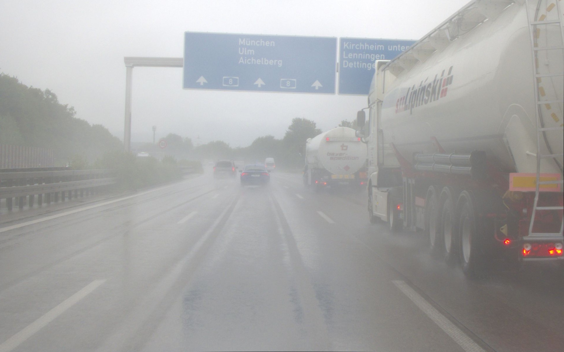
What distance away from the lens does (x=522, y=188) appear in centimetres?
1003

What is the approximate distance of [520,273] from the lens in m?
9.89

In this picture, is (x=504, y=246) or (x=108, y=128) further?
(x=108, y=128)

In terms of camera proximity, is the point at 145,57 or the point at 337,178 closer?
the point at 337,178

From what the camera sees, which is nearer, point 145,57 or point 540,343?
point 540,343

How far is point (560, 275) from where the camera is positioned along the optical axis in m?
9.77

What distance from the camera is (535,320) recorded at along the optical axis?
9.84 m

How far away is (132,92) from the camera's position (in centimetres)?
6520

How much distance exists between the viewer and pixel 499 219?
9.98 m

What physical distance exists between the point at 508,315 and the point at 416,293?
5.63 feet

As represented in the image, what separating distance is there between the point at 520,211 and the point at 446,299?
1141 millimetres

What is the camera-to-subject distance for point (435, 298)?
10.1m

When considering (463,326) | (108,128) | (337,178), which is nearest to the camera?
(463,326)

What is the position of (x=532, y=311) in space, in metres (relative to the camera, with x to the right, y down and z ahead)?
(2.43, 1.34, 9.71)

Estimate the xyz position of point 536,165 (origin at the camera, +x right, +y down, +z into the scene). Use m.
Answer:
(2.58, -0.07, 10.11)

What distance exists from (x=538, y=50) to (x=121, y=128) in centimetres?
5678

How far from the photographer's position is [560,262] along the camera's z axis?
32.0ft

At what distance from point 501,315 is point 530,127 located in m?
1.88

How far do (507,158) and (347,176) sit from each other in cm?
3821

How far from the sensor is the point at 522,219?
9.99 meters

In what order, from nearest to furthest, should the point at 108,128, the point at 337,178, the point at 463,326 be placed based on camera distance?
the point at 463,326 < the point at 337,178 < the point at 108,128

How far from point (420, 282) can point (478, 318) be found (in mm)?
673

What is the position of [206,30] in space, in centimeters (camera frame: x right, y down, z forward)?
(-477, -919, 6560)
